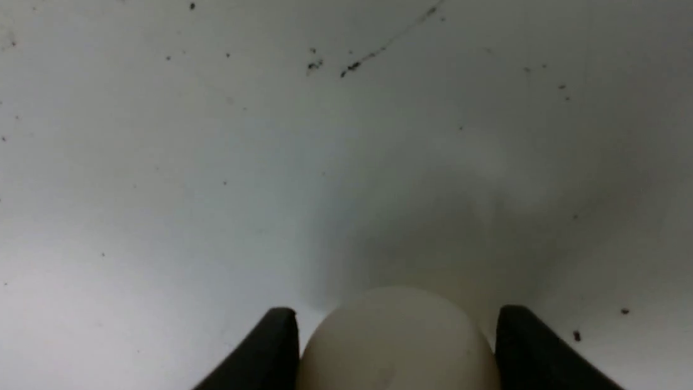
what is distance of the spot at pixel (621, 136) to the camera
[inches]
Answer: about 4.5 in
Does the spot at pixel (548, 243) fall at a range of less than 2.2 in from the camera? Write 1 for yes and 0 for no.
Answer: 0
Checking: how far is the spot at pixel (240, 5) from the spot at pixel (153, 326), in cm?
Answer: about 8.1 cm
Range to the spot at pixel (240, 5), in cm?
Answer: about 12.6 cm
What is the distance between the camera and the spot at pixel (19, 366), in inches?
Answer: about 6.2 in
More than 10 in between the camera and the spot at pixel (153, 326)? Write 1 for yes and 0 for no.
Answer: 0
